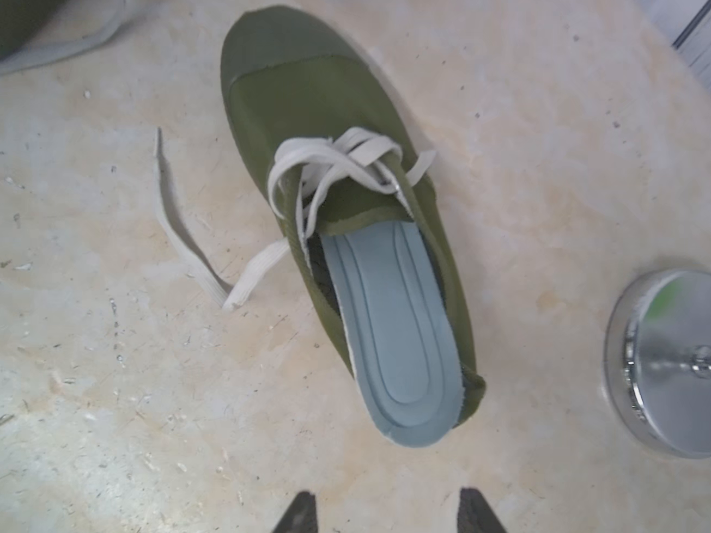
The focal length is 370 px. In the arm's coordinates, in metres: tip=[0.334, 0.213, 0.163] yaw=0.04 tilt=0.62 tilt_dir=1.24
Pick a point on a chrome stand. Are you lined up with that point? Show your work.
Chrome stand: at (688, 366)
Where the gripper would land if lowered vertically: (334, 392)
Offset right in the image ≈ 0.278 m
Offset up in the image ≈ 0.014 m
Image right, in the arm's axes = (cos(yaw), sin(yaw)) = (cos(0.04), sin(0.04)) = (0.999, 0.040)
Image up, in the arm's axes = (-sin(yaw), cos(yaw)) = (-0.040, 0.999)
Move = offset right × image right + offset up × image up = 0.278 × (0.999, 0.040) + 0.014 × (-0.040, 0.999) = (0.277, 0.025) m
Goal = tip + move = (0.334, 0.213) + (0.277, 0.025) = (0.611, 0.238) m
Distance to move = √(0.277² + 0.025²) = 0.278 m
Lined up (within 0.02 m)? 0.278 ≥ 0.02, so no
